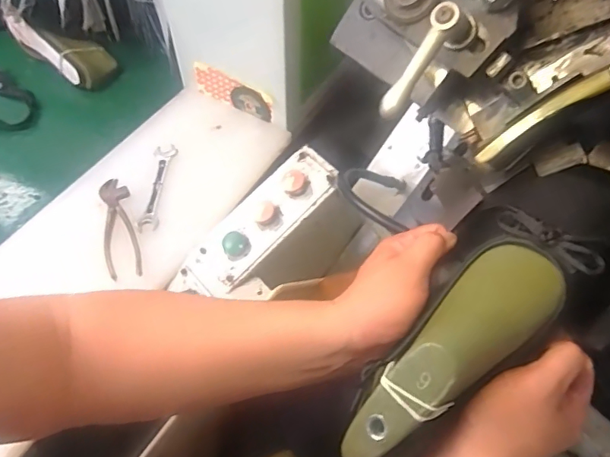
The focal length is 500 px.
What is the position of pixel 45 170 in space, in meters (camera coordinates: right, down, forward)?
(-0.476, -0.108, 0.944)

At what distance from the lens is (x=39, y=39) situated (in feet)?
3.363

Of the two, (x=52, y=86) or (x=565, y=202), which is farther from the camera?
(x=52, y=86)

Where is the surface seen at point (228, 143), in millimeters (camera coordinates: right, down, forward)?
(-135, -152, 892)

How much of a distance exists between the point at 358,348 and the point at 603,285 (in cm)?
17.6

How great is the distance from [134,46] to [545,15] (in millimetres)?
851

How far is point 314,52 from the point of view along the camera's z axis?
0.895 m

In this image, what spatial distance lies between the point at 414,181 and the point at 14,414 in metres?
0.642

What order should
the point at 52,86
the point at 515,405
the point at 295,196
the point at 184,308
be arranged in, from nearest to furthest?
the point at 515,405
the point at 184,308
the point at 295,196
the point at 52,86

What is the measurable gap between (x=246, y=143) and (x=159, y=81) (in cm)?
24.6

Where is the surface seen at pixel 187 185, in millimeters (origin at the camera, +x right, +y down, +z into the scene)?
(-194, -72, 841)

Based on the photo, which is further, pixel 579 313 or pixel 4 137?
pixel 4 137

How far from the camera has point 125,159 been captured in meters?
0.854

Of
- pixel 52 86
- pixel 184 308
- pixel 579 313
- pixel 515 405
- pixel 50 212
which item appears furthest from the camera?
pixel 52 86

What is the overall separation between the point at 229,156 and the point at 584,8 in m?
0.639

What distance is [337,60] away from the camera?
38.13 inches

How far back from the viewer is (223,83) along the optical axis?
0.899 meters

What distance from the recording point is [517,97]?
33.8 cm

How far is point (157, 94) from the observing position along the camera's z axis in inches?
39.06

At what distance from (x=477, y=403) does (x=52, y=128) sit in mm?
987

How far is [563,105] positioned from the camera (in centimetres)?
32.4

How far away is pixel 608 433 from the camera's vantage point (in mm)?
658

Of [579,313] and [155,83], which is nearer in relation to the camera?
[579,313]
